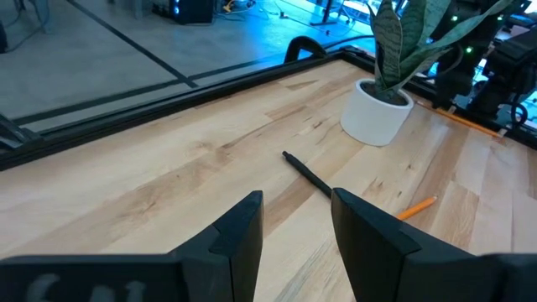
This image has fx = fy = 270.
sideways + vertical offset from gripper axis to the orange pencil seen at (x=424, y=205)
Right by 19.1 centimetres, then down by 13.0 centimetres

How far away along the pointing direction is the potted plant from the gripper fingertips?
About 31.0 centimetres

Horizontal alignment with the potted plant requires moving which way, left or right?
Right

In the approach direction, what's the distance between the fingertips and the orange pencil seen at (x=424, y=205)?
About 21.7 centimetres

